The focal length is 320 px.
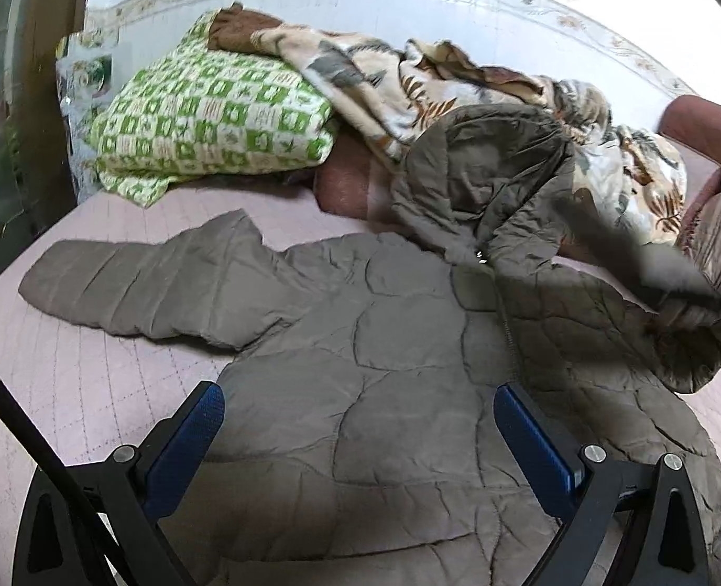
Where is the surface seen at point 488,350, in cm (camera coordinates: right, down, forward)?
(11.9, 5.3, 28.1)

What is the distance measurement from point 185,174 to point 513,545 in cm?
65.6

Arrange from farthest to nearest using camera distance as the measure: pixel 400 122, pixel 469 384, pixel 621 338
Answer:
pixel 400 122, pixel 621 338, pixel 469 384

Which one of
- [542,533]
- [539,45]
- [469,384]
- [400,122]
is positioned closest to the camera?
[542,533]

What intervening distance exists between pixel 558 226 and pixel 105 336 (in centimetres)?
60.8

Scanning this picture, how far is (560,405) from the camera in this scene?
0.758 feet

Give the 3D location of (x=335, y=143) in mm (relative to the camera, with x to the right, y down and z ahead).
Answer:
(-43, -257, 516)

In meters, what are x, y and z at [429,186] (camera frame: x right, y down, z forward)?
(0.091, -0.140, 0.405)

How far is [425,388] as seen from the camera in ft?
0.76

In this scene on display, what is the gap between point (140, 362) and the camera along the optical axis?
241 millimetres

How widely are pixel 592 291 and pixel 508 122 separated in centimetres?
26.2

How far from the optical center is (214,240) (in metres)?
0.29

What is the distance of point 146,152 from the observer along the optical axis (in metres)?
0.44

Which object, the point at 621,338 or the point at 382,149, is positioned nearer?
the point at 621,338

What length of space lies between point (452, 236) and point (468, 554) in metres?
0.38

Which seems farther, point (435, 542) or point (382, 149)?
point (382, 149)

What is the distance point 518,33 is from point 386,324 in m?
0.82

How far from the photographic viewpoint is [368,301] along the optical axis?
1.023 ft

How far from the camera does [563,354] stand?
28.6 centimetres

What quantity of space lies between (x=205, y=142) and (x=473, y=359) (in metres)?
0.48

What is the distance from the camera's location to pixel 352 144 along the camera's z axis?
510 mm

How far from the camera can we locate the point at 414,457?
0.18m

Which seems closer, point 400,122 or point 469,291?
point 469,291
